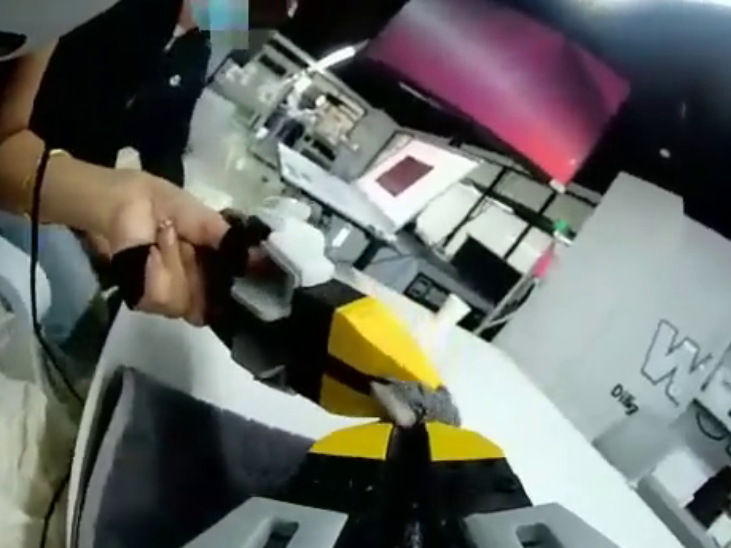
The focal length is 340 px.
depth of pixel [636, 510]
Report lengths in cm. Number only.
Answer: 50.4
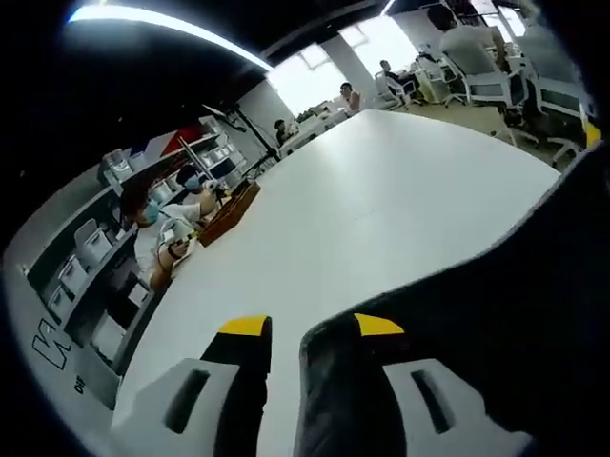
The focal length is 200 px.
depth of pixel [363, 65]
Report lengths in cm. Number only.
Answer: 362.4
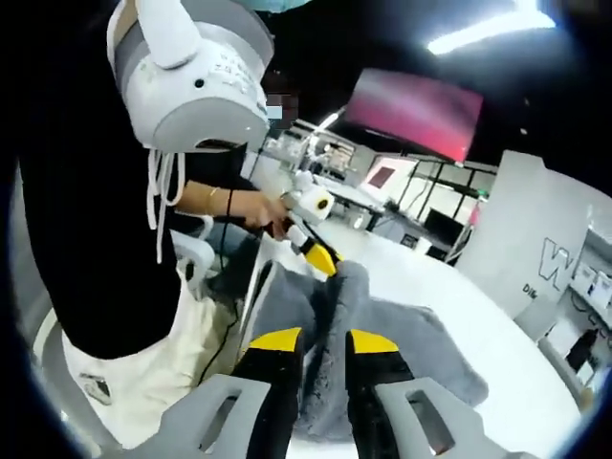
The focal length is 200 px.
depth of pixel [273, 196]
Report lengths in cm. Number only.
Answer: 38.5
